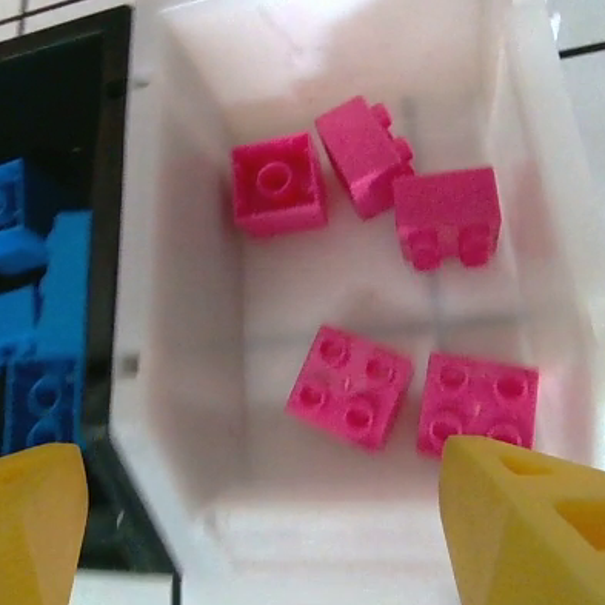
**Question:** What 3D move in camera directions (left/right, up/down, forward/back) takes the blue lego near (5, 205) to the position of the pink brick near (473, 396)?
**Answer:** right: 16.2 cm, down: 6.1 cm, back: 6.0 cm

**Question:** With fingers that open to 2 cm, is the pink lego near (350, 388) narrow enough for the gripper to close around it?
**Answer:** no

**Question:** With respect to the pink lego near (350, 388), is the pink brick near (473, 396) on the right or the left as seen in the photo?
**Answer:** right

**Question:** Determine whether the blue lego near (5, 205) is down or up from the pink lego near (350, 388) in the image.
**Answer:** up

